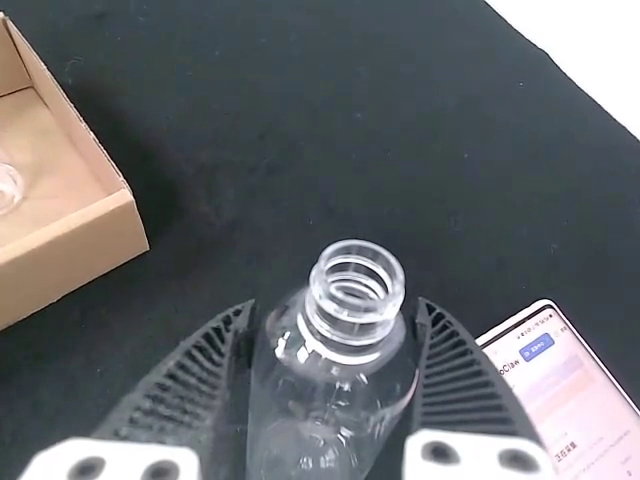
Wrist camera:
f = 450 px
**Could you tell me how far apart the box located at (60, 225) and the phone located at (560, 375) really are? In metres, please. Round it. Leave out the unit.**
0.26

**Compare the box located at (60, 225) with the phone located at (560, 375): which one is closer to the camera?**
box

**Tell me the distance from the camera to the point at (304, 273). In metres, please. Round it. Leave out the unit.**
0.25

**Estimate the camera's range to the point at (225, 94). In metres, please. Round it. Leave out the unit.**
0.30

